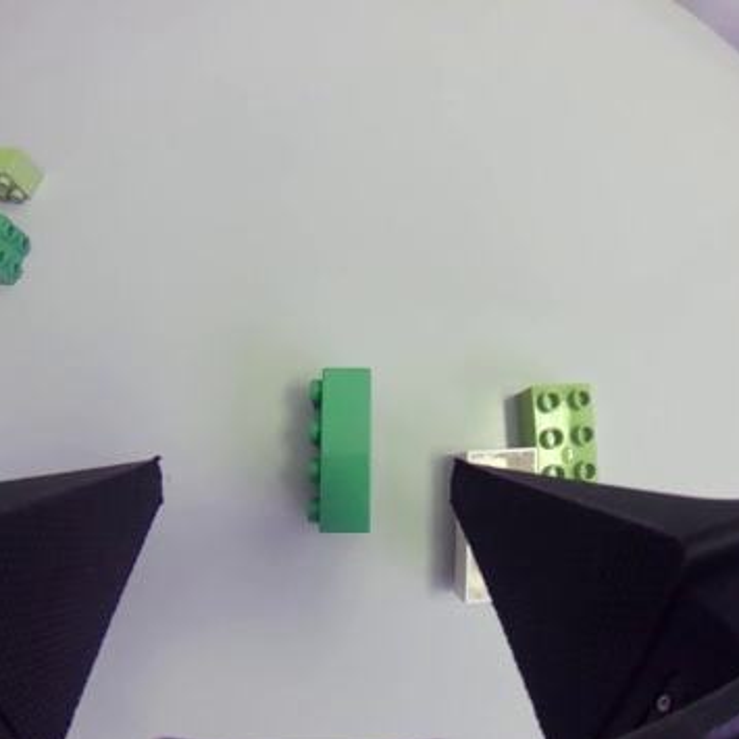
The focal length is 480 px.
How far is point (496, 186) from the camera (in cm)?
23.6
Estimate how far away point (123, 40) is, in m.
0.293
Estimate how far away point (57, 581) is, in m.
0.063
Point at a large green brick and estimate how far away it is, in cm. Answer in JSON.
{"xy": [342, 392], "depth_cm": 17.8}
